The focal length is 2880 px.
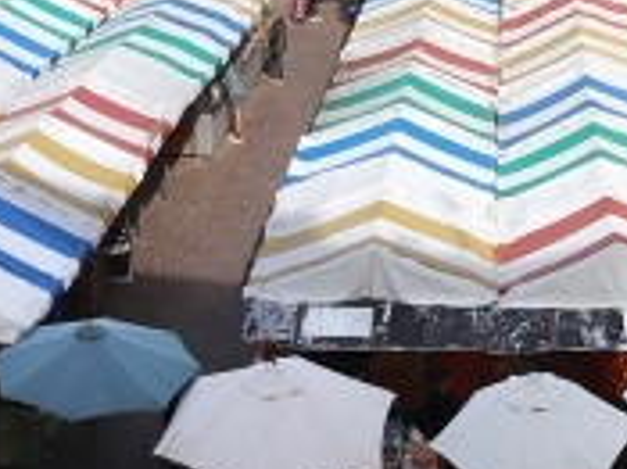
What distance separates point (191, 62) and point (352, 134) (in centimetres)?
655

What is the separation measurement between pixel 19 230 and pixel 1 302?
2.00m

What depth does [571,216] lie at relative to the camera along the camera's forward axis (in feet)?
84.3

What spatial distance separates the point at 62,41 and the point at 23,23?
663mm

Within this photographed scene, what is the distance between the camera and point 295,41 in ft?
165

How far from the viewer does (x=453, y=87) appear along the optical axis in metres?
32.4

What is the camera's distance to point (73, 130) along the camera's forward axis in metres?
30.3

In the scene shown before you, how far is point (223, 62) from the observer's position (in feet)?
121

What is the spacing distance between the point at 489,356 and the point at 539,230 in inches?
68.1

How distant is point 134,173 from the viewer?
2985 centimetres

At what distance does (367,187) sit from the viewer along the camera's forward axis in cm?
2674

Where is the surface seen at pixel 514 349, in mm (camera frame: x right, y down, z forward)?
(1629, 933, 23559)

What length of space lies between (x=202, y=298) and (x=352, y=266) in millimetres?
6176

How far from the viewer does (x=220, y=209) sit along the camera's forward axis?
35485 mm

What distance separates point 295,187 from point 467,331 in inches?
168

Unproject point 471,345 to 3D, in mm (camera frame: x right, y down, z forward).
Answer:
(1285, 908, 23636)

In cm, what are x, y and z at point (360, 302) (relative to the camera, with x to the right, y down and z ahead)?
(39, 58, 2459)

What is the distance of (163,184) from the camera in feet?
121
